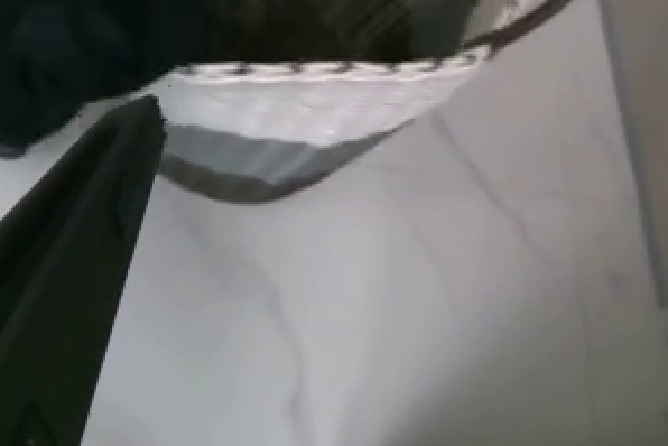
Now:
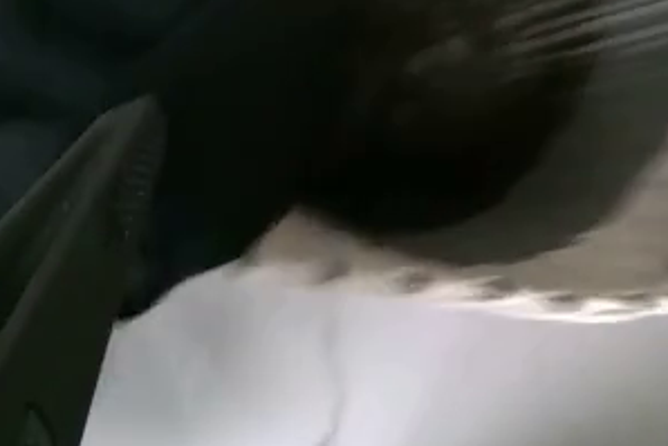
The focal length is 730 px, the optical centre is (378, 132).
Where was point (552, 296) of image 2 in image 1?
[385, 69]
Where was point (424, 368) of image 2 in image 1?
[360, 315]
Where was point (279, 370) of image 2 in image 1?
[240, 343]
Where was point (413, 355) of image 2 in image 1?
[348, 306]
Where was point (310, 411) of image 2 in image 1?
[276, 371]
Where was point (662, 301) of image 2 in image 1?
[454, 65]
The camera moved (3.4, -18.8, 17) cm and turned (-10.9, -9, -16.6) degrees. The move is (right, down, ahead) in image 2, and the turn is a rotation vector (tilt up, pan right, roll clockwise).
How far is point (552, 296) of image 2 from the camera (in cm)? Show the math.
Same point in image 1: (385, 69)
Lens distortion: small
Without the rotation = (385, 69) rotated by (10.9, 9, 16.6) degrees = (541, -53)
Shift in y = -53 - 296 = -349 px
Pixels from centre = -53 - 132 = -185 px
Depth = (focal length * move down - pixels from centre * move ahead) / shift = (730 * (-18.8) - (-185) * 17) / (-349) = (-13724 - (-3145)) / (-349) = -10579 / (-349) = 30.3 cm
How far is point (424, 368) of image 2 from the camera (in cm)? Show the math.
Same point in image 1: (360, 315)
Lens distortion: small
Without the rotation = (360, 315) rotated by (10.9, 9, 16.6) degrees = (442, 178)
Shift in y = 178 - 368 = -190 px
Pixels from centre = 178 - 132 = 46 px
Depth = (focal length * move down - pixels from centre * move ahead) / shift = (730 * (-18.8) - 46 * 17) / (-190) = (-13724 - 782) / (-190) = -14506 / (-190) = 76.3 cm
